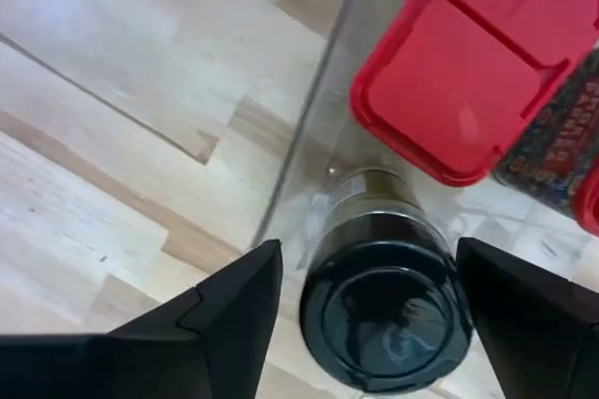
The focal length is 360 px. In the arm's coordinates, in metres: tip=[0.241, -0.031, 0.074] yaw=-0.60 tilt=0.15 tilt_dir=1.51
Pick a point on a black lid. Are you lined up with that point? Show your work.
Black lid: pixel (386, 316)
Going straight down, the gripper lands at: (378, 260)
Gap right in the image ≈ 0.002 m
Gap up in the image ≈ -0.002 m
Image right, in the arm's axes = (cos(yaw), sin(yaw)) = (cos(-0.60), sin(-0.60)) = (0.825, -0.565)
Image up, in the arm's axes = (-sin(yaw), cos(yaw)) = (0.565, 0.825)
Move = gap right * image right + gap up * image up = 0.002 * (0.825, -0.565) + (-0.002) * (0.565, 0.825) = (0.001, -0.003) m
Goal = tip + move = (0.241, -0.031) + (0.001, -0.003) = (0.242, -0.034) m
Distance to move = sqrt(0.001^2 + (-0.003)^2) = 0.003 m
Lined up (within 0.02 m)? 0.003 < 0.02, so yes
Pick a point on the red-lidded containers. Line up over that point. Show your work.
Red-lidded containers: pixel (478, 77)
Going straight down, the gripper lands at: (378, 260)
Gap right in the image ≈ 0.025 m
Gap up in the image ≈ 0.054 m
Image right, in the arm's axes = (cos(yaw), sin(yaw)) = (cos(-0.60), sin(-0.60)) = (0.825, -0.565)
Image up, in the arm's axes = (-sin(yaw), cos(yaw)) = (0.565, 0.825)
Move = gap right * image right + gap up * image up = 0.025 * (0.825, -0.565) + 0.054 * (0.565, 0.825) = (0.051, 0.030) m
Goal = tip + move = (0.241, -0.031) + (0.051, 0.030) = (0.292, -0.001) m
Distance to move = sqrt(0.051^2 + 0.030^2) = 0.059 m
Lined up before moving (within 0.02 m)? 0.059 >= 0.02, so no
